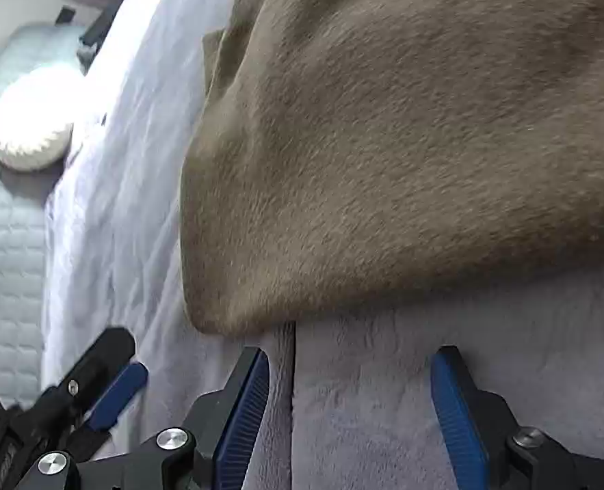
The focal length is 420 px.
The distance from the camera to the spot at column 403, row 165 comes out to 0.130m.
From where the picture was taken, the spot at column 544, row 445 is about 0.063m away.
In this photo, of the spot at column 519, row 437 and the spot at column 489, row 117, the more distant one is the spot at column 489, row 117.
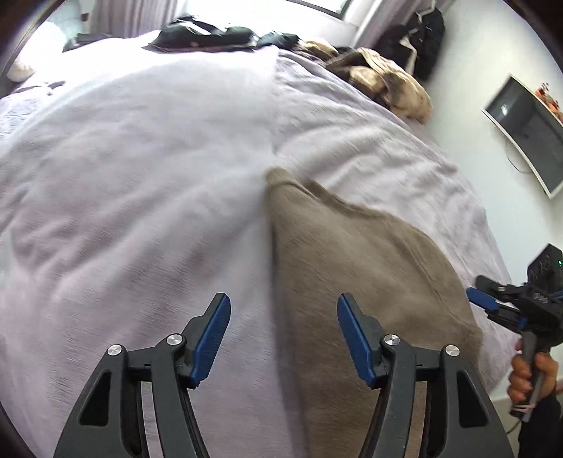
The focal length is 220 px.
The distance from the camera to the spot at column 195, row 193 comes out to 0.193m.
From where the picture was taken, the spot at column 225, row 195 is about 0.204m away.
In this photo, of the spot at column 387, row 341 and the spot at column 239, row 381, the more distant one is the spot at column 239, row 381.
